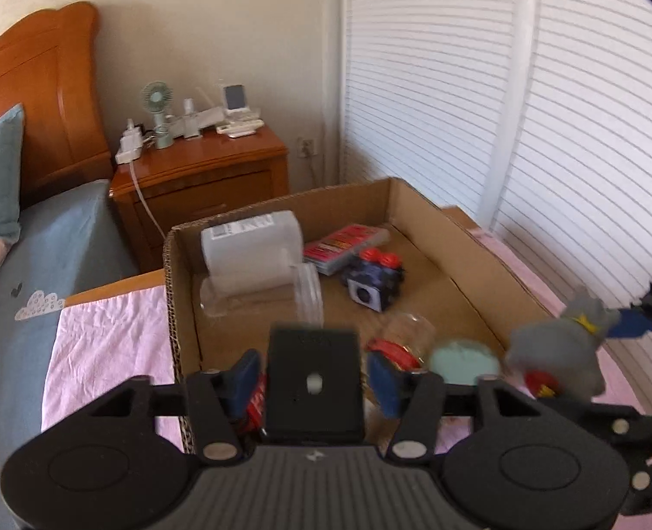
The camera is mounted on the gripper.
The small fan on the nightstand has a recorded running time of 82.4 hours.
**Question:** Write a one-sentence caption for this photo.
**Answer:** A black gripper reaches over a cardboard box of assorted items in a bedroom.

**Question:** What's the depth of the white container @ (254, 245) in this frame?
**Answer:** 26.2 cm.

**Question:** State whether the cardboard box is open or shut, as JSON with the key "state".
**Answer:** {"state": "open"}

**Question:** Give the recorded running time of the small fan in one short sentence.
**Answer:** The small fan's recorded running time is 82.4 hours.

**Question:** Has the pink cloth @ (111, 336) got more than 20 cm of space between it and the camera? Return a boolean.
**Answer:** True

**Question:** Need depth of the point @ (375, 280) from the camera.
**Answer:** 26.3 cm.

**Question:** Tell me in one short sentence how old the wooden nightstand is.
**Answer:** I can't tell the nightstand's age from the photo.

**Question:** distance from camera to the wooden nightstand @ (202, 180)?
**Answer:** 74.7 cm.

